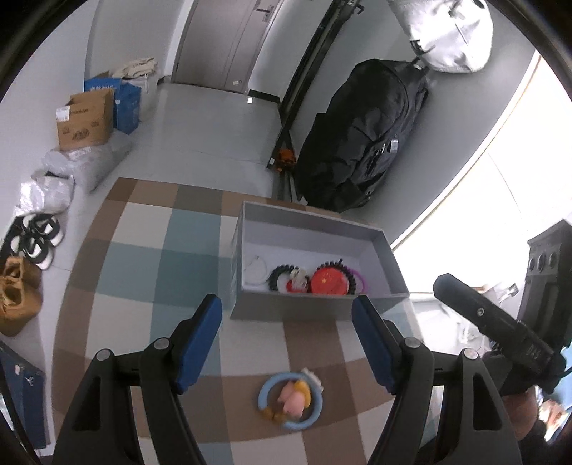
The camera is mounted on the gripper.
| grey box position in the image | (297, 310) |
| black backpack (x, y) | (361, 140) |
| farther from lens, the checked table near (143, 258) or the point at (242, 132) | the point at (242, 132) |
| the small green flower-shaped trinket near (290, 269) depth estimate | not found |
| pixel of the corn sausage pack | not in the image |
